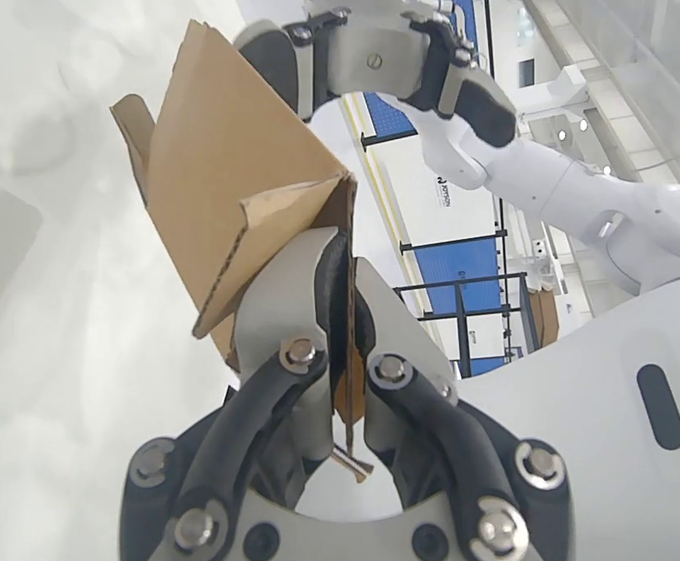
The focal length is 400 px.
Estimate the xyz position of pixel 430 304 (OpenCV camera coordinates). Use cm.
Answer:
(96.1, 25.8, 420.1)

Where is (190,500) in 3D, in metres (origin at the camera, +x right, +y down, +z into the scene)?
(-0.023, 0.034, 0.062)

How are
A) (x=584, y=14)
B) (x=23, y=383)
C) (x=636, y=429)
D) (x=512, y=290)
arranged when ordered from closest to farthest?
(x=23, y=383), (x=636, y=429), (x=512, y=290), (x=584, y=14)

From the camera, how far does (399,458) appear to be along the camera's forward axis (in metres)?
0.09

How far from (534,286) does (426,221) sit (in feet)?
6.81

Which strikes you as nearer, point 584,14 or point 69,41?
point 69,41

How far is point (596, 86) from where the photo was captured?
484.2 centimetres

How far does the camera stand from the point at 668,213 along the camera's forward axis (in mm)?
434

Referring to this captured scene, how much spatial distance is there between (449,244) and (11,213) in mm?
3999

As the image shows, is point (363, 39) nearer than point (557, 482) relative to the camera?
No

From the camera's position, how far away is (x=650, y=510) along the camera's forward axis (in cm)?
28.5

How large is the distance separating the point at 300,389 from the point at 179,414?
32.4cm

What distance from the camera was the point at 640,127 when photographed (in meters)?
4.50

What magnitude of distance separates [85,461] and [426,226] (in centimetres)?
395.4

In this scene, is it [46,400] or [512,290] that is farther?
[512,290]

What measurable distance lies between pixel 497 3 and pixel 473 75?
7.00 meters

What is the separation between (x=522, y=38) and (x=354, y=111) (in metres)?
3.88

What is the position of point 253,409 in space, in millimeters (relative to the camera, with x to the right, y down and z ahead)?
(-16, 25, 77)

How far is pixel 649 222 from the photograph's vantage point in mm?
449

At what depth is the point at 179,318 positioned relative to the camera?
0.38 metres

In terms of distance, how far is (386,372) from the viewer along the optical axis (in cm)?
8.3

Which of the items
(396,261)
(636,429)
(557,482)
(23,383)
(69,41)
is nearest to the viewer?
(557,482)

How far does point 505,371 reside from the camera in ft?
1.52
